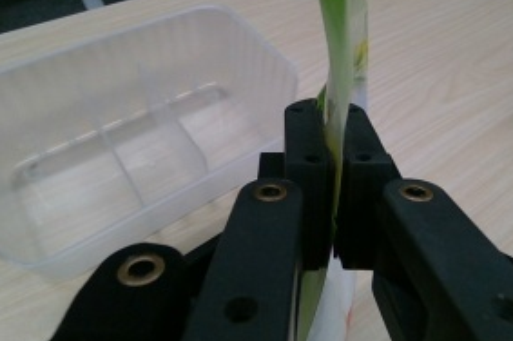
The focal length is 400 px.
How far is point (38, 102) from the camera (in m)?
0.318
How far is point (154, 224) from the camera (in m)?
0.299
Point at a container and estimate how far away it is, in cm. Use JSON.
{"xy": [106, 135], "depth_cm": 37.0}
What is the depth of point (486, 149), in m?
0.398
